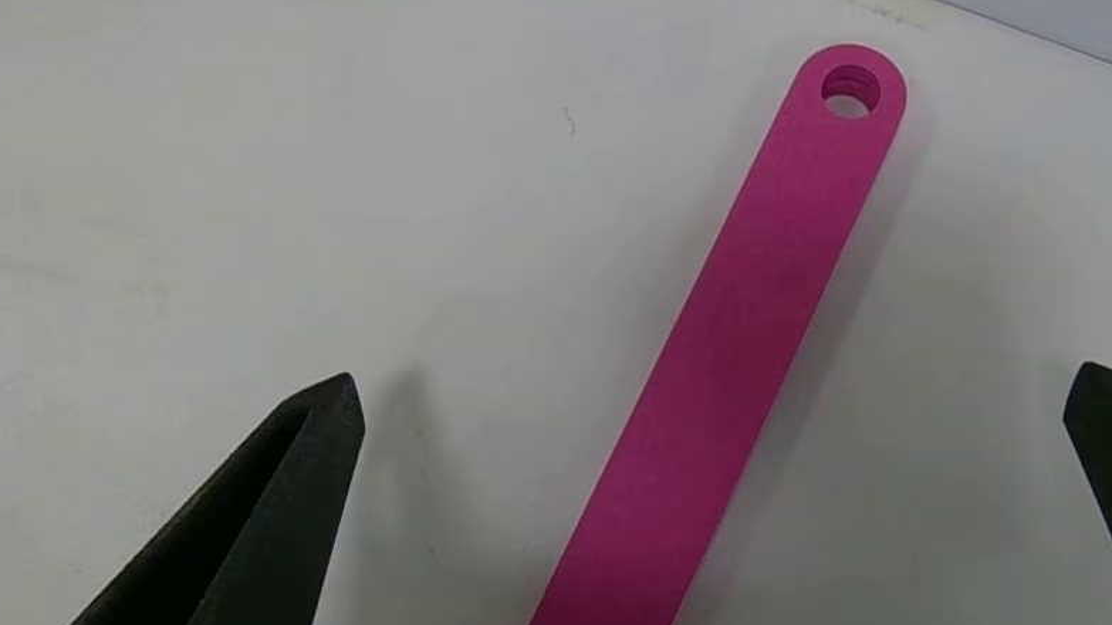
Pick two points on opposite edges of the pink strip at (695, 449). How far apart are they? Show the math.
Real size ~ 1.8 cm
Endpoints: (629, 418), (740, 471)
Size in the image = sqrt((740 - 629)**2 + (471 - 418)**2) = 123 px
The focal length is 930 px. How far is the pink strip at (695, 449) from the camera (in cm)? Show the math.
Distance = focal length * real size / size in the image = 930 * 1.8 / 123 = 13.6 cm
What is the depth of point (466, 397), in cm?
14.3
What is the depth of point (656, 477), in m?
0.136
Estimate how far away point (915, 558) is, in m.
0.136
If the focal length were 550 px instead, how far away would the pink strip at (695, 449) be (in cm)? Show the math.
Distance = focal length * real size / size in the image = 550 * 1.8 / 123 = 8.0 cm
